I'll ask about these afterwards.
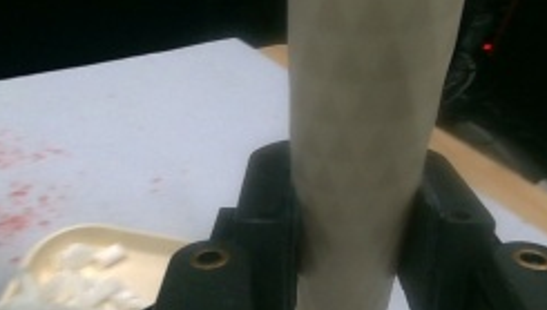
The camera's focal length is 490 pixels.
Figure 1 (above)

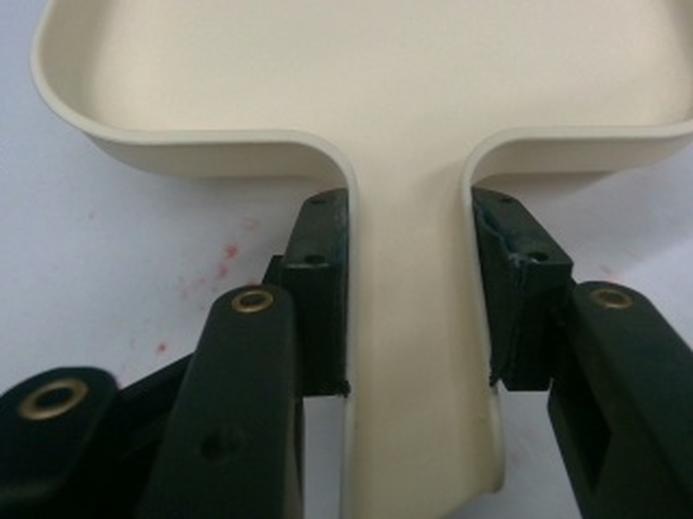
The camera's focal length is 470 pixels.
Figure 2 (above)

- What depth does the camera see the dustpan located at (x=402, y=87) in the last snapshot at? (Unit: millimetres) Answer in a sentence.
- It's roughly 127 mm from the lens.
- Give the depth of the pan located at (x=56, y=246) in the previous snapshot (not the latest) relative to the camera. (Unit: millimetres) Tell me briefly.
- Maybe 285 mm.
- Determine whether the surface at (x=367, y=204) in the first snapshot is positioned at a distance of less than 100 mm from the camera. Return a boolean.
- true
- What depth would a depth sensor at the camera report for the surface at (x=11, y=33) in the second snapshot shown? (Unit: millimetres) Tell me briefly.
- 189 mm.
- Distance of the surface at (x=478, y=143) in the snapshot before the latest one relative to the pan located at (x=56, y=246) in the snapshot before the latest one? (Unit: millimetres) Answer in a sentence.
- I get 1748 mm.
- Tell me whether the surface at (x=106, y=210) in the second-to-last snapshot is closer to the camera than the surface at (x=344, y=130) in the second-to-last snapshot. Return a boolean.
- false
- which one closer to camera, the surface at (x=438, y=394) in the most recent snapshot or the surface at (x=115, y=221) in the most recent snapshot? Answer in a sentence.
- The nearer one is the surface at (x=438, y=394) in the most recent snapshot.
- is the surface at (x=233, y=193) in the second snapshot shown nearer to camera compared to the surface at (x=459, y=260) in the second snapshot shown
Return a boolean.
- false
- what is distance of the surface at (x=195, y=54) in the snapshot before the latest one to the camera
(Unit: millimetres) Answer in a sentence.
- The depth is 560 mm.
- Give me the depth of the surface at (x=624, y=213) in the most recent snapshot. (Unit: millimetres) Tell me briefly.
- Roughly 132 mm from the viewpoint.
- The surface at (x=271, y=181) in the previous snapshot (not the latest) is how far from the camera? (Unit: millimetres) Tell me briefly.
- Approximately 89 mm.
